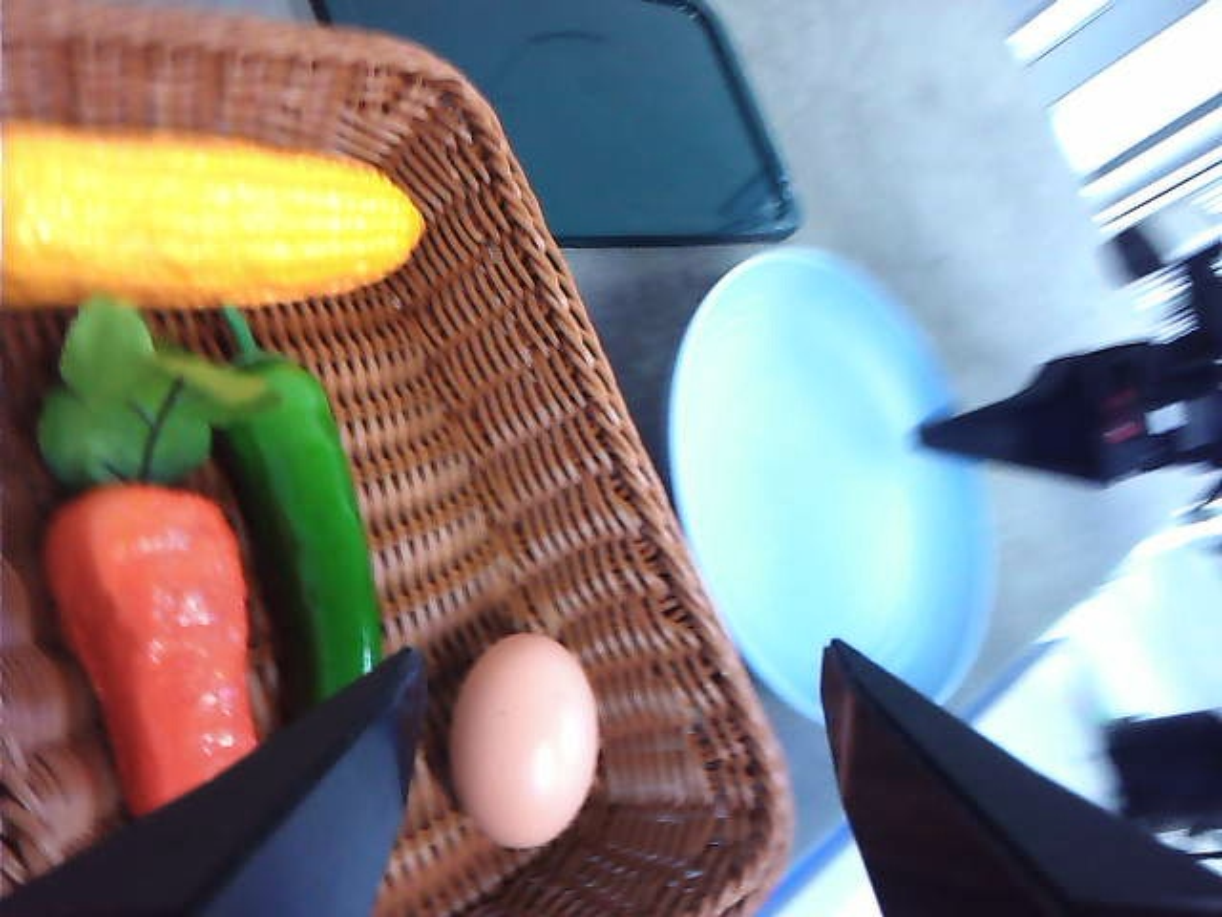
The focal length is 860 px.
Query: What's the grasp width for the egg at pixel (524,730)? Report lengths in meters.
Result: 0.043 m
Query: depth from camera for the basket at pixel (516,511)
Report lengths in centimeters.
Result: 30.7 cm
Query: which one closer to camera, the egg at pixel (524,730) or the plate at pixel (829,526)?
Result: The egg
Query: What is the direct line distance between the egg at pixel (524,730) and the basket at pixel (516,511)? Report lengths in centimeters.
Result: 8.3 cm
